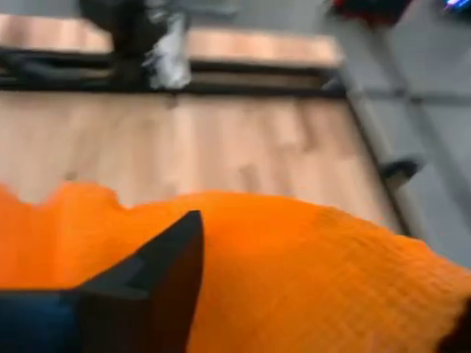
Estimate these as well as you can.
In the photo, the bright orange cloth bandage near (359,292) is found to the right of the gripper.
